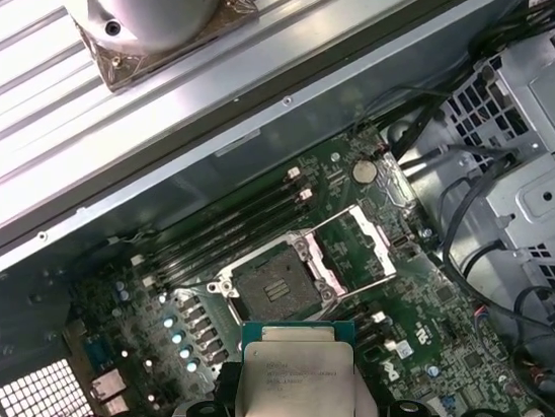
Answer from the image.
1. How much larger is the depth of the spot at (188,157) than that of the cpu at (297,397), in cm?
Around 4.8 cm
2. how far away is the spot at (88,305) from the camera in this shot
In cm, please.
Around 33.7 cm
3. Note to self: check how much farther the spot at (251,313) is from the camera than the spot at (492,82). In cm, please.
Around 4.6 cm
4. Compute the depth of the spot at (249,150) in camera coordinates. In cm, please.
Around 27.1 cm
